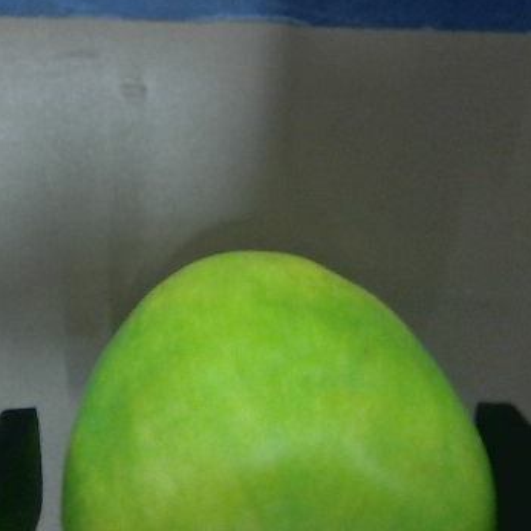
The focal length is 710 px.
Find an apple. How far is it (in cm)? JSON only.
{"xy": [262, 400], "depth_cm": 12.8}
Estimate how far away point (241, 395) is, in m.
0.129
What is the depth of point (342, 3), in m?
0.151
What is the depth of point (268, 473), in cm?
12.3
